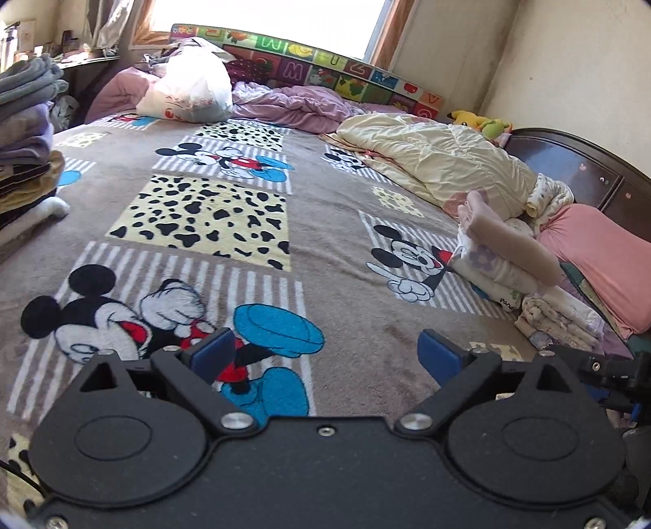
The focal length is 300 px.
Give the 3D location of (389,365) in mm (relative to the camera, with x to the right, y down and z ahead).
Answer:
(81, 132, 367)

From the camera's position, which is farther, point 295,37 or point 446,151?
point 295,37

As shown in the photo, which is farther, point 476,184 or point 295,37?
point 295,37

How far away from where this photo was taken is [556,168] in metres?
1.05

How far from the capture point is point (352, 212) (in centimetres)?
69.3

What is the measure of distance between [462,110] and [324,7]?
105.8cm

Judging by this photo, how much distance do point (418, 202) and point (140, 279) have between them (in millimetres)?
803

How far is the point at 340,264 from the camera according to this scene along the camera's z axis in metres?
0.51

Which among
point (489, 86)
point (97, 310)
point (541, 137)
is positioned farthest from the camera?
point (489, 86)

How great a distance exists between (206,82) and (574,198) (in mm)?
1503

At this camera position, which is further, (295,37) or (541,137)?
(295,37)

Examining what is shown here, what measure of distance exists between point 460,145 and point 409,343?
0.88 meters

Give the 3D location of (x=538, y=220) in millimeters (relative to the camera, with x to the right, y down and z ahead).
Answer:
(824, -162, 967)

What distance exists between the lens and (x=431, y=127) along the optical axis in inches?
42.95

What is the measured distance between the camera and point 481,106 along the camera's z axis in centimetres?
167.8

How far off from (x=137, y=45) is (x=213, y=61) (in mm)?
826

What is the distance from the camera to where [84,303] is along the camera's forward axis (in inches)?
10.83

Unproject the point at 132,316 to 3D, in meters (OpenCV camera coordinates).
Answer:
(-0.223, 0.062, 0.293)

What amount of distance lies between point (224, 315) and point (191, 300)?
0.05 meters

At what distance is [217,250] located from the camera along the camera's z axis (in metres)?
0.43

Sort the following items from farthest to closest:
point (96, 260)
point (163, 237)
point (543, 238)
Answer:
1. point (543, 238)
2. point (163, 237)
3. point (96, 260)

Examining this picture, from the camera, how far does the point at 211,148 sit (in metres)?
0.78

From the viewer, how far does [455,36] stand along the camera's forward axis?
1.37 meters
